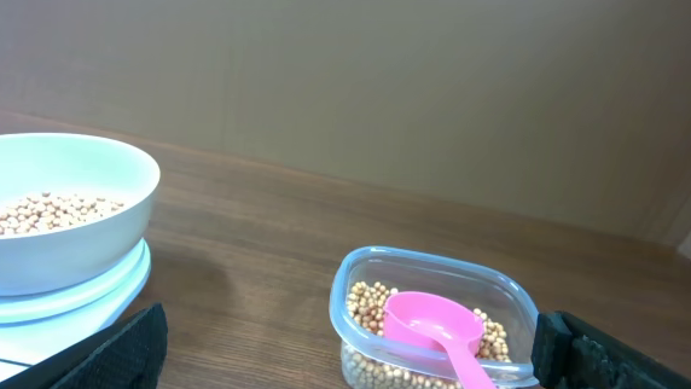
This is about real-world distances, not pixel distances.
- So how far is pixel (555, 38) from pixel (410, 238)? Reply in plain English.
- Estimated: 339 millimetres.
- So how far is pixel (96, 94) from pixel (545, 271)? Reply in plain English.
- Estimated: 708 millimetres.
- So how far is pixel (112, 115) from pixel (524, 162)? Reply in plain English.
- Estimated: 657 millimetres.
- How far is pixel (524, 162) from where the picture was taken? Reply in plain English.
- Around 603 millimetres.
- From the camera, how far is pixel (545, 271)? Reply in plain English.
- About 499 millimetres.
